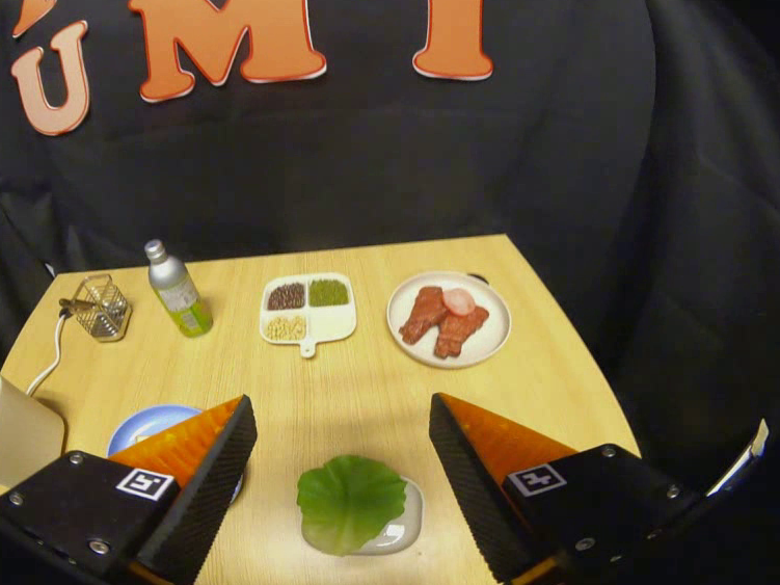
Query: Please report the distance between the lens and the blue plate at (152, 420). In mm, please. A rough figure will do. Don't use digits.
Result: Three hundred sixty-nine millimetres
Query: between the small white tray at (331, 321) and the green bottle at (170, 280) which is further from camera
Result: The small white tray
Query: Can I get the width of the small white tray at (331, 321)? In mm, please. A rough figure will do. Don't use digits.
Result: One hundred fifty-nine millimetres
